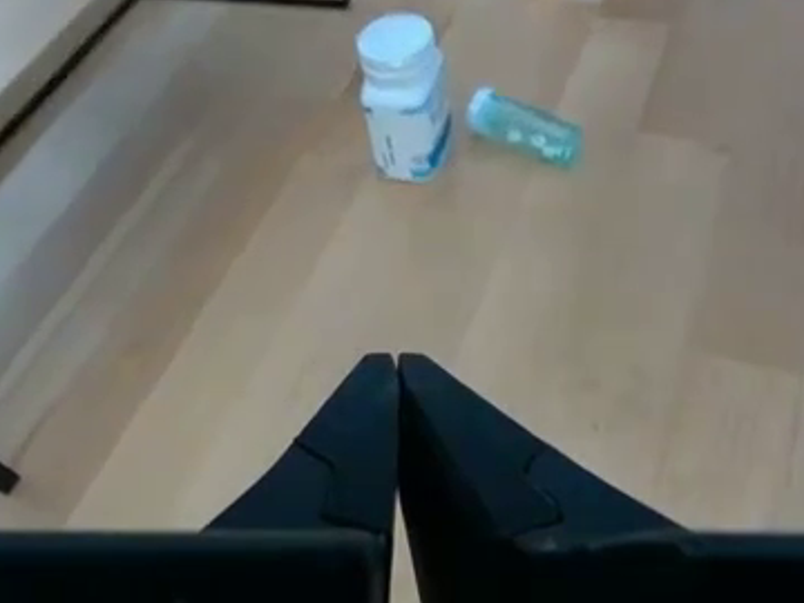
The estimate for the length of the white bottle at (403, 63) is 91 mm.
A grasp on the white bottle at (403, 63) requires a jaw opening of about 45 mm.
